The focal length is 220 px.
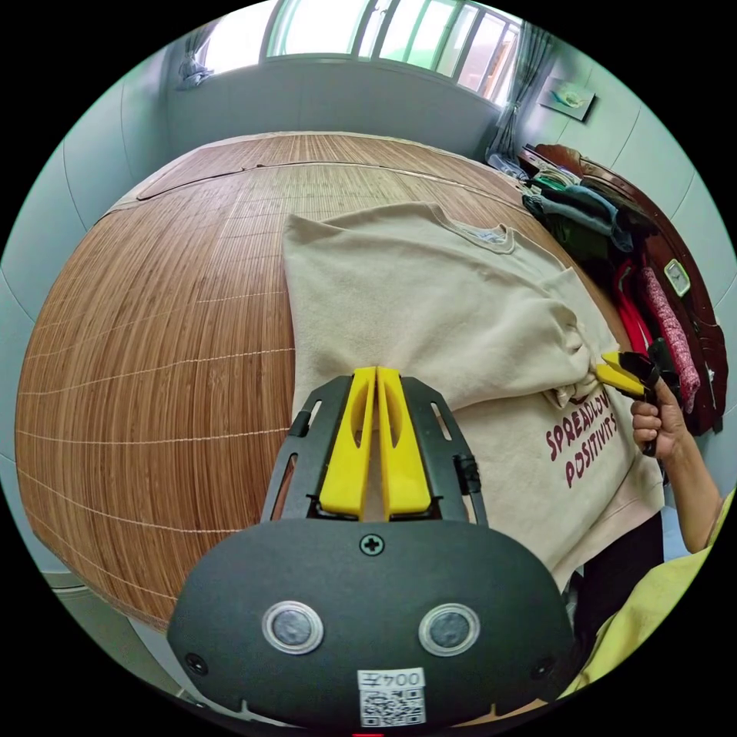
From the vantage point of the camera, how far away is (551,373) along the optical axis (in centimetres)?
18.7

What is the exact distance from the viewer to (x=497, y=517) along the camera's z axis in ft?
0.452

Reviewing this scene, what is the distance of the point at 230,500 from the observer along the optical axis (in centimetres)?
12.1

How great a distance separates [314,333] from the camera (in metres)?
0.175

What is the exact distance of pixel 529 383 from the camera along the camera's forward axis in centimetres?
17.9

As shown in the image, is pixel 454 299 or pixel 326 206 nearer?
pixel 454 299

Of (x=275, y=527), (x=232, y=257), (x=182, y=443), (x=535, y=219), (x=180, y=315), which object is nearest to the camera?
(x=275, y=527)

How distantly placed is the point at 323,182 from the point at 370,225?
8.35 inches

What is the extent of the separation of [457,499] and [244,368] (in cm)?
17.6

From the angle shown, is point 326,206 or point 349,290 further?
point 326,206

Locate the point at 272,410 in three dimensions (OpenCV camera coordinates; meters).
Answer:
(-0.074, 0.032, 0.156)

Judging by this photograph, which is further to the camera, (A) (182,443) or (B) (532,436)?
(B) (532,436)

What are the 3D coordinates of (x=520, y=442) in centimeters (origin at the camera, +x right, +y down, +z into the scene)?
(14.5, 6.9, 17.1)

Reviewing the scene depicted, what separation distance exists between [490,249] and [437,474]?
1.338ft

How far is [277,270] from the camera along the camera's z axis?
0.714 ft

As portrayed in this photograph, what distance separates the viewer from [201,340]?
0.551 feet

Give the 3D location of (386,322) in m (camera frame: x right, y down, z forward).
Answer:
(0.017, -0.043, 0.199)

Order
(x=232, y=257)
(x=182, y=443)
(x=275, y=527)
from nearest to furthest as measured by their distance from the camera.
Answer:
(x=275, y=527) < (x=182, y=443) < (x=232, y=257)

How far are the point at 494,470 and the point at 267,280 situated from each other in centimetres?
28.6

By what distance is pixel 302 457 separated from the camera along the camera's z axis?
0.073 m

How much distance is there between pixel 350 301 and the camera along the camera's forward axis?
0.203m

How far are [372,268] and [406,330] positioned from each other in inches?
3.48

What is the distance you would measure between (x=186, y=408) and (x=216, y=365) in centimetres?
4.5
